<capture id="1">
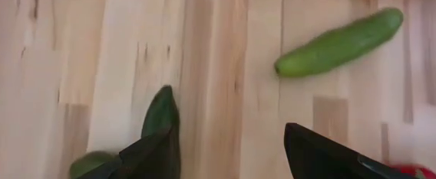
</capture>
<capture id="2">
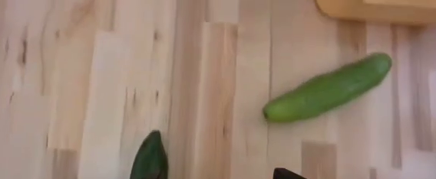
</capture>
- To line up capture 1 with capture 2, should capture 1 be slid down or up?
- down
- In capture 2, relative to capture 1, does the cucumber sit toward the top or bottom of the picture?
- bottom
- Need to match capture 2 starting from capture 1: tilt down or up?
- up
